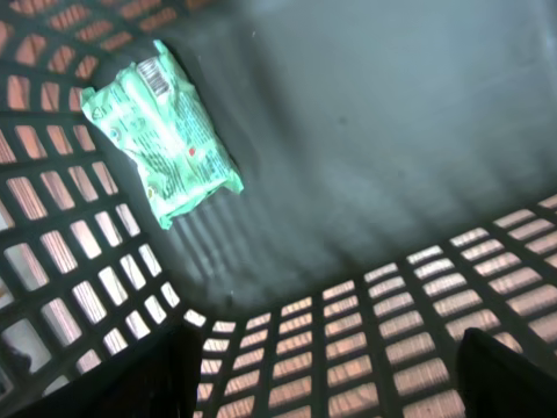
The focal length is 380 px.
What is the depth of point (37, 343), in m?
0.19
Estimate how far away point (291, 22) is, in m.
0.28
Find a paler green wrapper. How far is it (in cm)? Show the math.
Pixel: (146, 110)
Edge pixels: (119, 72), (204, 196)
Apparent size = √((204 - 119)² + (196 - 72)²) = 150 px
Physical size ≈ 10.8 cm
Depth = focal length × physical size / apparent size = 380 × 10.8 / 150 = 27.4 cm
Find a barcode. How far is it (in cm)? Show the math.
Pixel: (150, 69)
Edge pixels: (145, 61), (162, 94)
Apparent size = √((162 - 145)² + (94 - 61)²) = 37 px
Physical size ≈ 2.5 cm
Depth = focal length × physical size / apparent size = 380 × 2.5 / 37 = 25.7 cm
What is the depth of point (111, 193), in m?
0.28
